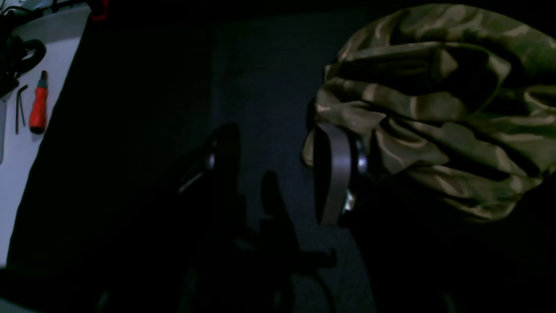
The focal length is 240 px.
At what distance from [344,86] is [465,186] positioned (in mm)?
140

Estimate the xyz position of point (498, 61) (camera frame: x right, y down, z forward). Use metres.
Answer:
(0.140, -0.063, 0.150)

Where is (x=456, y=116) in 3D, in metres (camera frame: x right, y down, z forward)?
(0.137, -0.034, 0.185)

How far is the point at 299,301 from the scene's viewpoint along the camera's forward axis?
0.695 ft

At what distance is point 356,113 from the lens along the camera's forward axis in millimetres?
221

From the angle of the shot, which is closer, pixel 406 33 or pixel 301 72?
pixel 406 33

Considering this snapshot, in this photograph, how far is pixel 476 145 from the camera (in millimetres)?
183

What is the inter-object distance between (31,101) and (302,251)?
45.7 cm

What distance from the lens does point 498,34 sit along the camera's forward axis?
0.17 metres

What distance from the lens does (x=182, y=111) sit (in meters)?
0.32

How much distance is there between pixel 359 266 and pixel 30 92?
0.53 meters

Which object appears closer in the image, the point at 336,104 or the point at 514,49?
the point at 514,49

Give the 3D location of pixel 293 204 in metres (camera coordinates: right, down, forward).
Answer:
(0.012, 0.049, 0.250)

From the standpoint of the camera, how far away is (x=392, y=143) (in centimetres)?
20.9

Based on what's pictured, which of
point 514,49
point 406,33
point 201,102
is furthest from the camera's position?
point 201,102

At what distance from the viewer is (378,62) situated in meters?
0.21

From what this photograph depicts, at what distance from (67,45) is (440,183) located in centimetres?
59.3

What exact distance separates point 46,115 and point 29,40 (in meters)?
0.20

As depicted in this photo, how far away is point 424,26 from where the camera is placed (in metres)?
0.22

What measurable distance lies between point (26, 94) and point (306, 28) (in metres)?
0.45

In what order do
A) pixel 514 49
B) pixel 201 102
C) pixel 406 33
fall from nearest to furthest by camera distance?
pixel 514 49 < pixel 406 33 < pixel 201 102

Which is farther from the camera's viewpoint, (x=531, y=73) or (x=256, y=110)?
(x=256, y=110)

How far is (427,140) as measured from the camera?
201 millimetres
